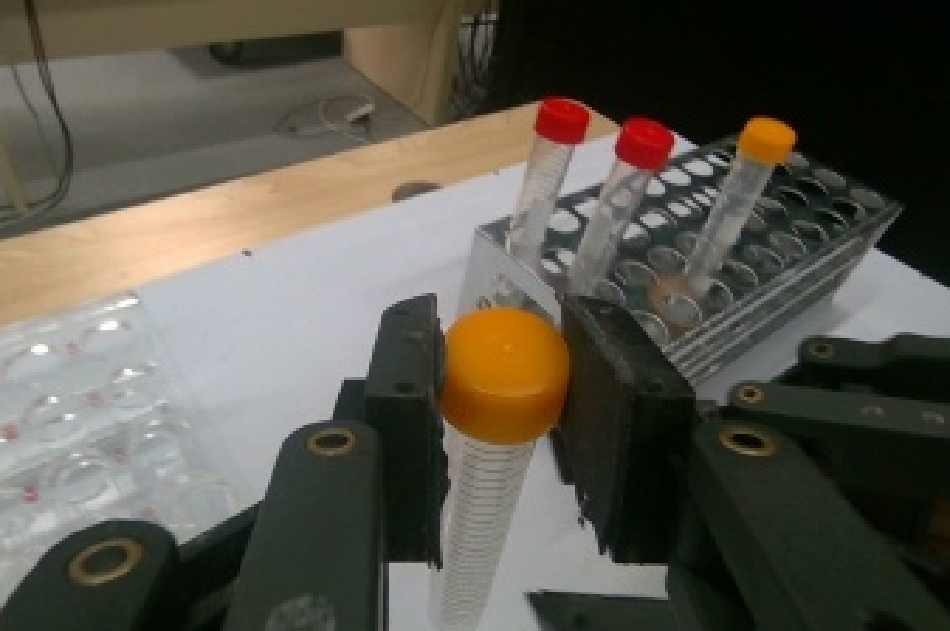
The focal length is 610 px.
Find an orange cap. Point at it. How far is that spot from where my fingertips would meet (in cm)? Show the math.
Where the fingertips would meet: at (492, 372), depth ≈ 11.2 cm
Orange cap: at (506, 387), depth ≈ 8.8 cm
Ahead = object depth − fingertip depth = 8.8 − 11.2 = -2.4 cm
Right of the fingertips ≈ 0.0 cm
Down from the fingertips ≈ 0.1 cm
Distance = √(ahead² + right² + down²) = √((-2.4)² + 0.0² + 0.1²) = 2.4 cm
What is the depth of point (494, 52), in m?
1.47
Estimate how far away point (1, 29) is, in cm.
114.5
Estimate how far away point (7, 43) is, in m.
1.16
